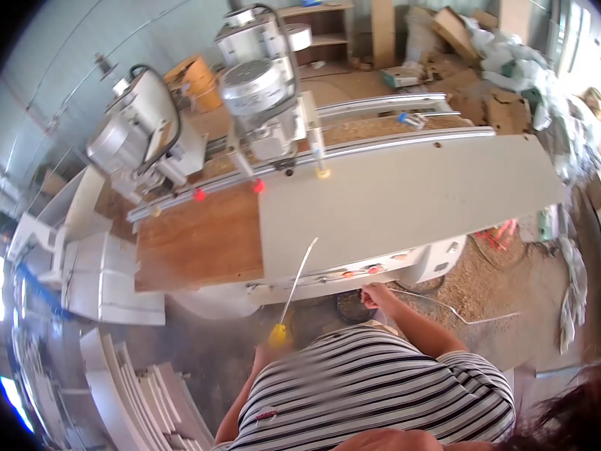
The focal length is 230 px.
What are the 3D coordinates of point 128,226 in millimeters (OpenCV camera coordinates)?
(-871, 3, 925)

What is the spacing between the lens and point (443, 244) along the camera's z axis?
0.687 metres

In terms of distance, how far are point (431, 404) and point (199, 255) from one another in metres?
0.803

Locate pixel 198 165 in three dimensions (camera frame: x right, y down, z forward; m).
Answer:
(-0.426, -0.247, 0.864)

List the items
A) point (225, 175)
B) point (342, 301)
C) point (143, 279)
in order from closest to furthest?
point (225, 175)
point (143, 279)
point (342, 301)

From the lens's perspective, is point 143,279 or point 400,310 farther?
point 143,279

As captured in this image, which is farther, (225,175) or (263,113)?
(225,175)

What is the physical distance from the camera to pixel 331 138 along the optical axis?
32.48 inches

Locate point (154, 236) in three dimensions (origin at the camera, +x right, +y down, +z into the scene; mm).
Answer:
(-645, 48, 864)

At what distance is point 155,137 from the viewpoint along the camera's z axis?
570 mm

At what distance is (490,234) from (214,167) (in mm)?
1702

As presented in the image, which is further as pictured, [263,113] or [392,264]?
[392,264]

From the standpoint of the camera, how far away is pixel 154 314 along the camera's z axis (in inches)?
56.50

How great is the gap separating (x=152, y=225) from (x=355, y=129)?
3.152 ft

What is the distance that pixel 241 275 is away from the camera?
2.358ft

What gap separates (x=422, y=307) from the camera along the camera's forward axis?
46.65 inches

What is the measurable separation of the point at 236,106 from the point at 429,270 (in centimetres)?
85.8

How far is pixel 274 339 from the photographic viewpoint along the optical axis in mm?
484

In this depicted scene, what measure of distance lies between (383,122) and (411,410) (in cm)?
86.2

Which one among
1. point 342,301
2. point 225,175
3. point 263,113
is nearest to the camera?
point 263,113

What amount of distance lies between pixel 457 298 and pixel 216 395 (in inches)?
67.94

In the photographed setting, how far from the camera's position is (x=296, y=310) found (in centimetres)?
129.6

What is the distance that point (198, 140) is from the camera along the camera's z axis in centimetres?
86.1
